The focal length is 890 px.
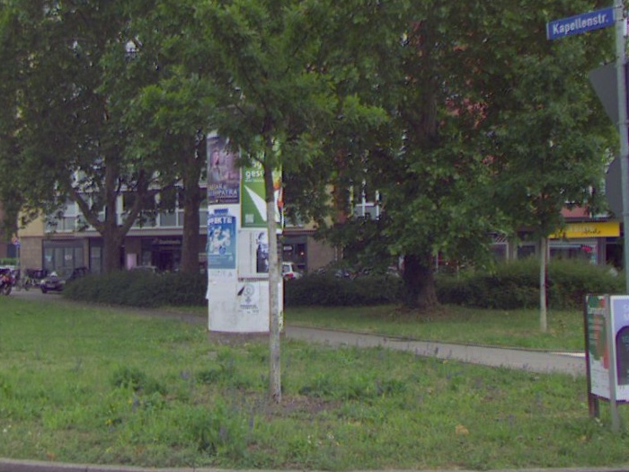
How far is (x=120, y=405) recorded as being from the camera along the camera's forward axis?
8.16m

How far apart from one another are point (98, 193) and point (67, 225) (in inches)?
374

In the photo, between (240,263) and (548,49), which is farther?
(548,49)

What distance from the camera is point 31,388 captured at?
8.88 m

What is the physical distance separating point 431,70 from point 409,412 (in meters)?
20.8

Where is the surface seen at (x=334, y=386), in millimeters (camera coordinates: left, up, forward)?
(-187, -1584, 10017)

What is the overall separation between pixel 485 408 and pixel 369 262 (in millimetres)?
15404

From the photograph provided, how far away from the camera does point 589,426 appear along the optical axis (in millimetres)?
8058

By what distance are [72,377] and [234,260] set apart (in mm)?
5566

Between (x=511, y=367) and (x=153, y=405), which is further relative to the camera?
(x=511, y=367)

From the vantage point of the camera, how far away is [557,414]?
29.2ft

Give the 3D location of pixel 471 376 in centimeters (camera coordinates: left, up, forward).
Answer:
(-194, -175, 1218)

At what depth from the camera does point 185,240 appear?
32.9 m

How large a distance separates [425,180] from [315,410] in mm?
15313

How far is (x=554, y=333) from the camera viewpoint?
18.8 metres

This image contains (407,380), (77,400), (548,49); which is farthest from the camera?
(548,49)

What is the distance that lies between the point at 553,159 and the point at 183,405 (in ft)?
43.8

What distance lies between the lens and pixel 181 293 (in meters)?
31.0

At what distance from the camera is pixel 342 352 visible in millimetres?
14408

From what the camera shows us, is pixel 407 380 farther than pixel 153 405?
Yes

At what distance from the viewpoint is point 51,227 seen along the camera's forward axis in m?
54.8

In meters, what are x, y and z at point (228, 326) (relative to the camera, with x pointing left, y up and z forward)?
(1.52, -1.55, 15.83)

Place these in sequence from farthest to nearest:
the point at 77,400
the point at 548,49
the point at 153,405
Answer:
the point at 548,49, the point at 77,400, the point at 153,405
